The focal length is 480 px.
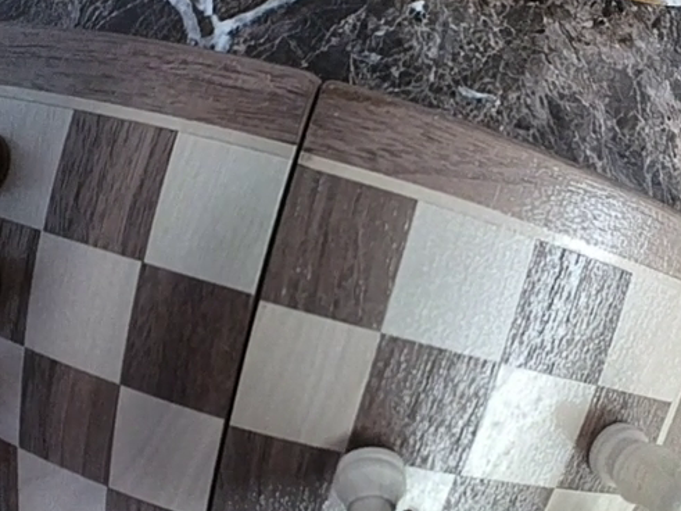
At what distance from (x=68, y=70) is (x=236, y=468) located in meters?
0.107

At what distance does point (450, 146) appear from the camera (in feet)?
0.339

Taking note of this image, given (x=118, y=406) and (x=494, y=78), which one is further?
(x=494, y=78)

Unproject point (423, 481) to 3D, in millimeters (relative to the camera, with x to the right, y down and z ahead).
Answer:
(20, 56, 107)

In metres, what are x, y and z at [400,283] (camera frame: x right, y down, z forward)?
(0.013, 0.006, 0.105)

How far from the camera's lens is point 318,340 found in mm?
105

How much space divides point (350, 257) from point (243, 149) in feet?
0.110

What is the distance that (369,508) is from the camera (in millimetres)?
89

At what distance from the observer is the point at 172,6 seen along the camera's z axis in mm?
126

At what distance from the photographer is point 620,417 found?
0.109 m

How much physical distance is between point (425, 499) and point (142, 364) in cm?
7.7

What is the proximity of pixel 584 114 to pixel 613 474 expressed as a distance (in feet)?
0.342

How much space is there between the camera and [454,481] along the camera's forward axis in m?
0.108

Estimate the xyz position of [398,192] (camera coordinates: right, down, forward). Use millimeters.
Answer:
(13, -14, 104)

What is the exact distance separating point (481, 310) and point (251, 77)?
0.075 m

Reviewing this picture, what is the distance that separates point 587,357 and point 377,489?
6.1 centimetres

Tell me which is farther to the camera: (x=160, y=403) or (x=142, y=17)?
(x=142, y=17)

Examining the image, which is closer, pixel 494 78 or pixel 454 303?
pixel 454 303

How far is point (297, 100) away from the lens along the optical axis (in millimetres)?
102

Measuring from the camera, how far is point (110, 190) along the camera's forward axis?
10.2 cm

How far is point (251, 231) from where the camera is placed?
0.339 ft
